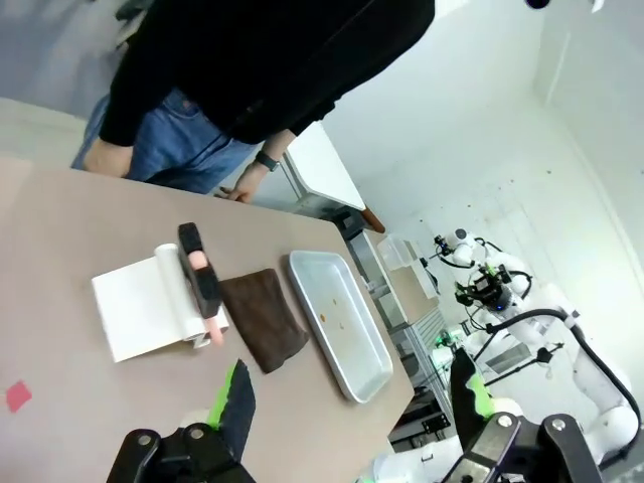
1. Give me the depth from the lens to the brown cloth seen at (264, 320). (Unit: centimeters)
Approximately 60.3 centimeters.
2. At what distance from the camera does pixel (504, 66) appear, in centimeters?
Approximately 273.3 centimeters.
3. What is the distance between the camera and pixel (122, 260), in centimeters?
Approximately 42.4 centimeters.
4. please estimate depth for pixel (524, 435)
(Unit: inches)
Approximately 3.3 inches.
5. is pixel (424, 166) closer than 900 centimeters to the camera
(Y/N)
Y.
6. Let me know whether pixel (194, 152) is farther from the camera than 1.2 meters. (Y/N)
N.
